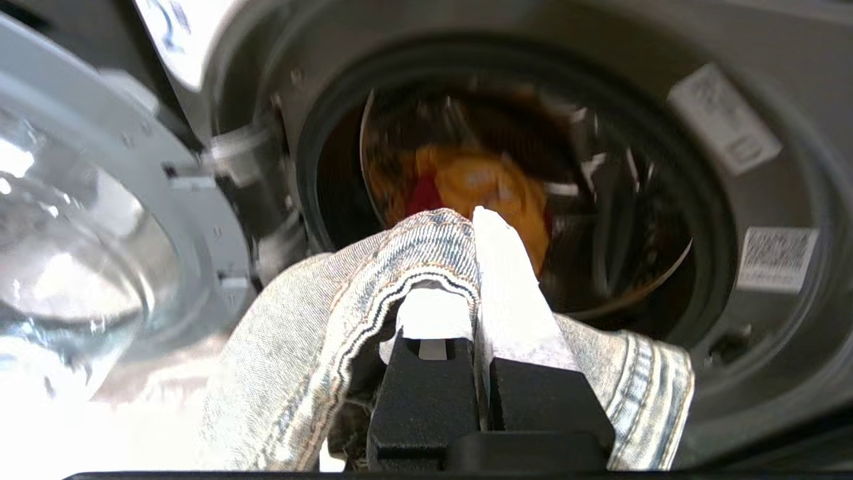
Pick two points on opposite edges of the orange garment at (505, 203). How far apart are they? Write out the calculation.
Real size ≈ 27.8 cm
Endpoints: (429, 146), (549, 236)
Apparent size = √((549 − 429)² + (236 − 146)²) = 150 px
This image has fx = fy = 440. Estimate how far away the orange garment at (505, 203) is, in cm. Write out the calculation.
Depth = focal length × real size ÷ apparent size = 440 × 27.8 ÷ 150 = 81.5 cm
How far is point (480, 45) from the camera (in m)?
0.298
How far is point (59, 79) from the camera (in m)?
0.316
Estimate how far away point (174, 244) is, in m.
0.447
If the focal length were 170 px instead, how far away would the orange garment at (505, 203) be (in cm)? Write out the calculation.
Depth = focal length × real size ÷ apparent size = 170 × 27.8 ÷ 150 = 31.5 cm
